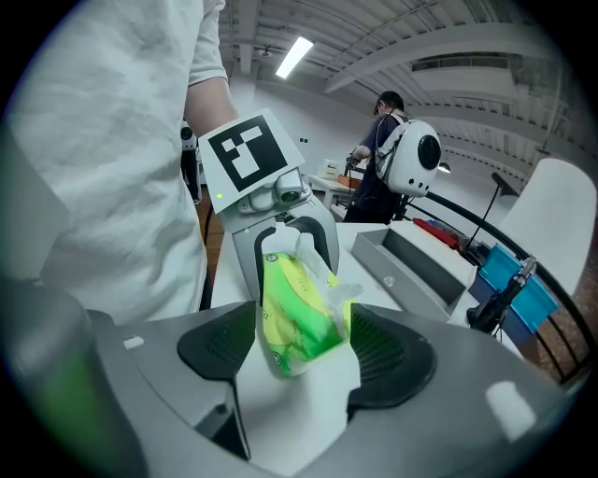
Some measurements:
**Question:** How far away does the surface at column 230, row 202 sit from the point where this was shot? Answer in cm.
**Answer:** Approximately 12.1 centimetres.

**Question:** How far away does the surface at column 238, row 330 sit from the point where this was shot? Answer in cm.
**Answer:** Approximately 5.8 centimetres.

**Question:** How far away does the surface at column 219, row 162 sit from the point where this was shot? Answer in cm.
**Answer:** Approximately 11.2 centimetres.

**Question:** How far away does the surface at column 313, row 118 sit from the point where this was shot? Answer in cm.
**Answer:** Approximately 281.5 centimetres.

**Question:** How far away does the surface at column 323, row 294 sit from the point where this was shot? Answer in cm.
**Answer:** Approximately 13.0 centimetres.

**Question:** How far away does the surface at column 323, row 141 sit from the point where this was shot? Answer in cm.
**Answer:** Approximately 317.1 centimetres.

